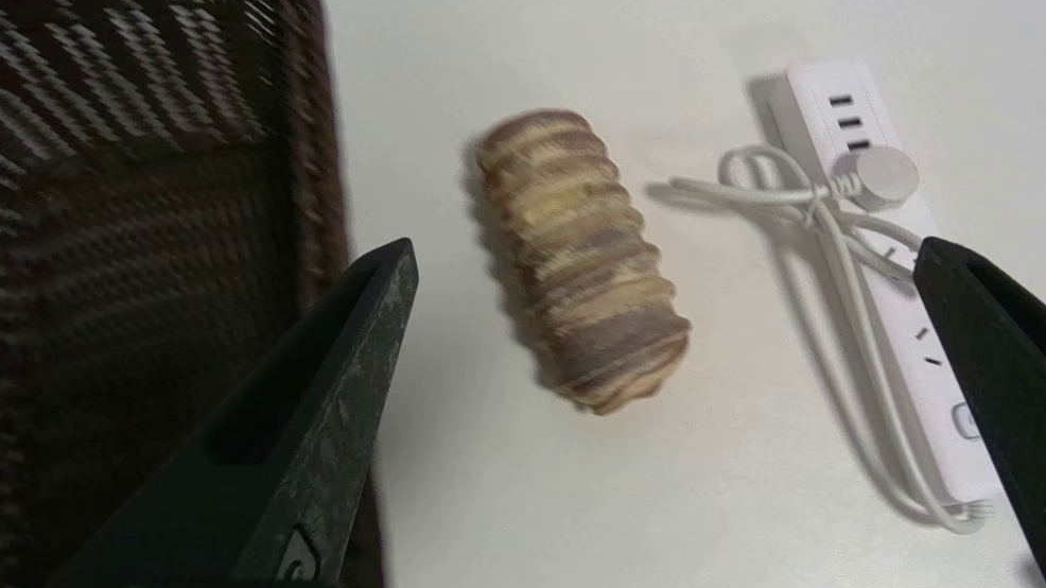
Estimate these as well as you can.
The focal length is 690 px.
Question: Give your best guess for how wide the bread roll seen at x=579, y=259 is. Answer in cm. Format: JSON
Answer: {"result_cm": 7.9}

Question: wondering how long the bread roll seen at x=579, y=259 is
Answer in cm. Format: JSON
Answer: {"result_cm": 14.7}

